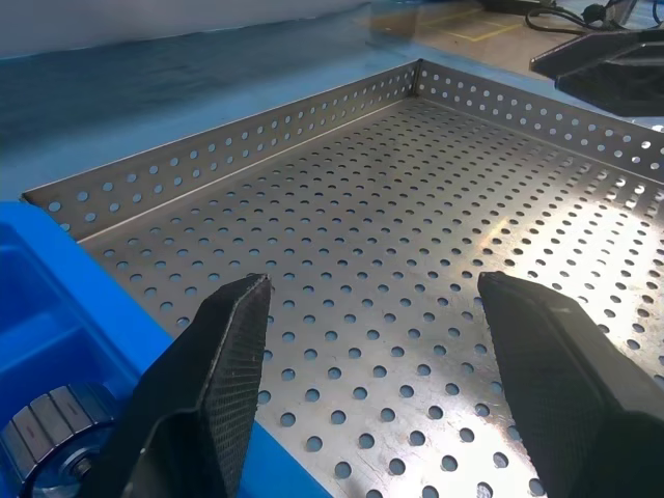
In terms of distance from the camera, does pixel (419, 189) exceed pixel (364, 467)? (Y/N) Y.
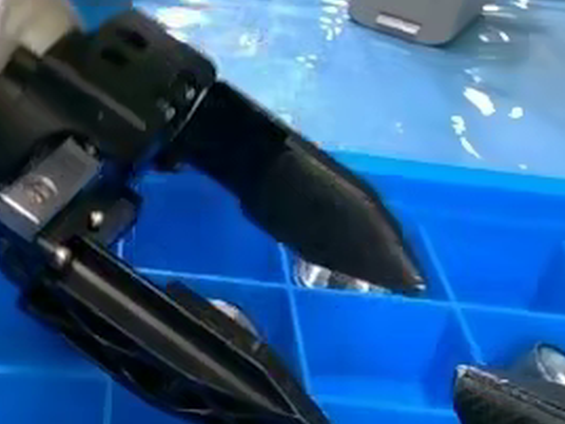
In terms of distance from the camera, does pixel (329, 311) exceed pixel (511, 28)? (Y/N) N.
